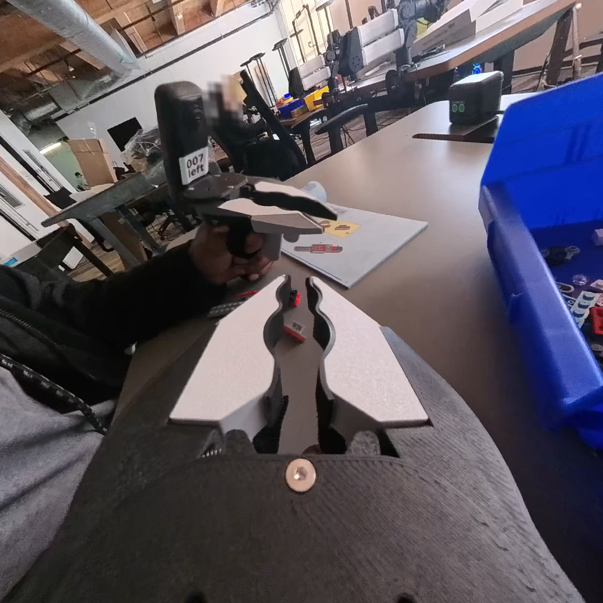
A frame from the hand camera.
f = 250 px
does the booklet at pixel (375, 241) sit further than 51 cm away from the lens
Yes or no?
No.
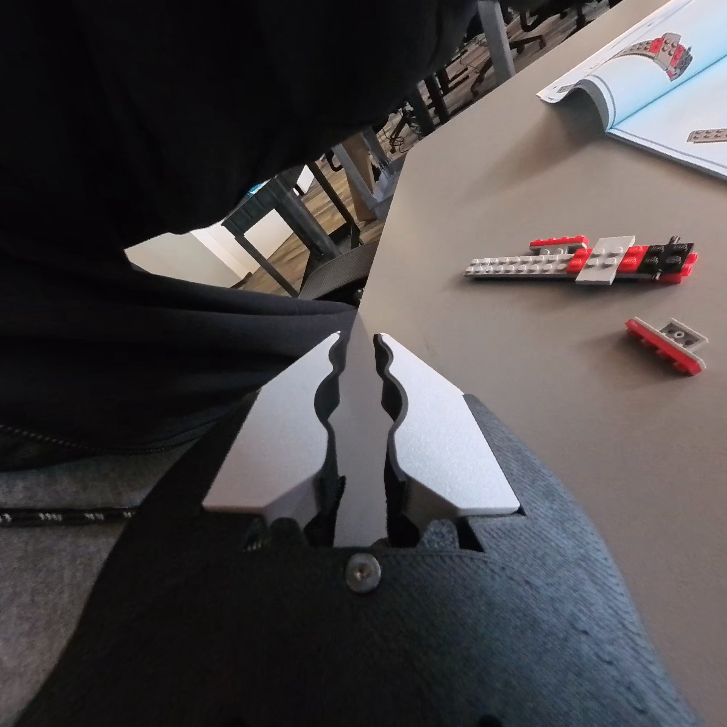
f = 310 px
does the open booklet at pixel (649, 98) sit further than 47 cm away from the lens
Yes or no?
No.
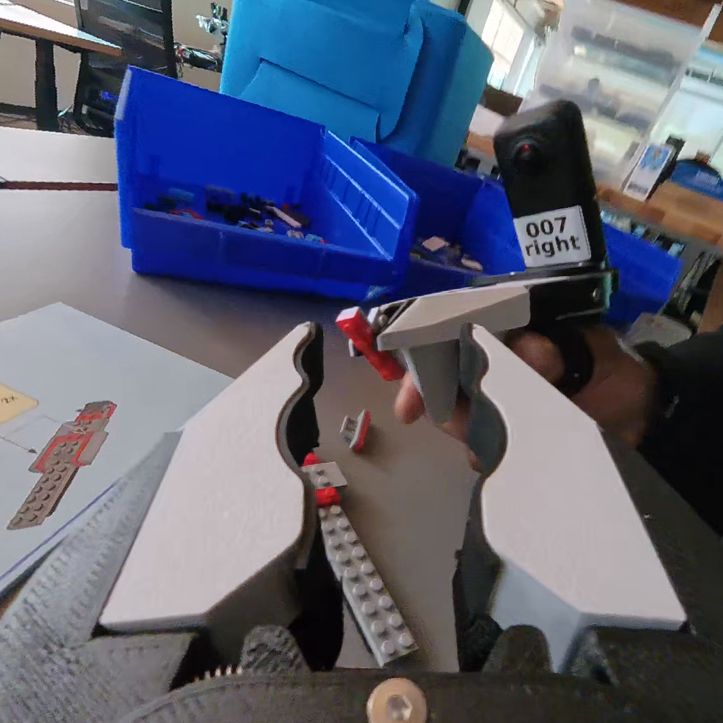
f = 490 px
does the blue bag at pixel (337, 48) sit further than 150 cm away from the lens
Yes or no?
No.
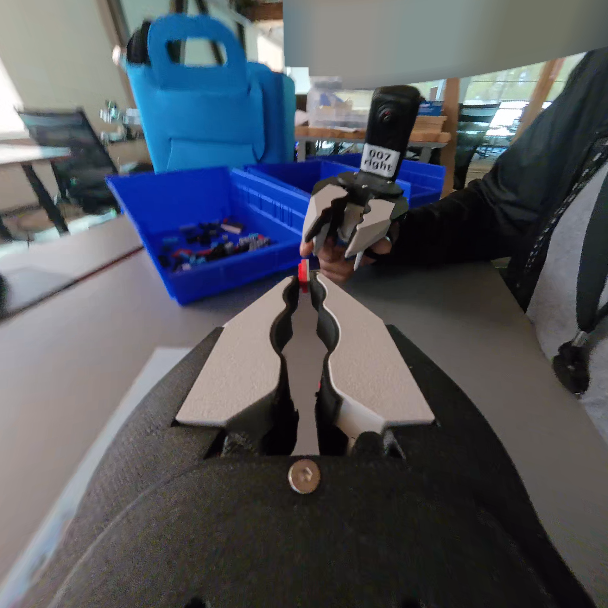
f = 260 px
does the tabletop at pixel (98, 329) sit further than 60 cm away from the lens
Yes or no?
No.
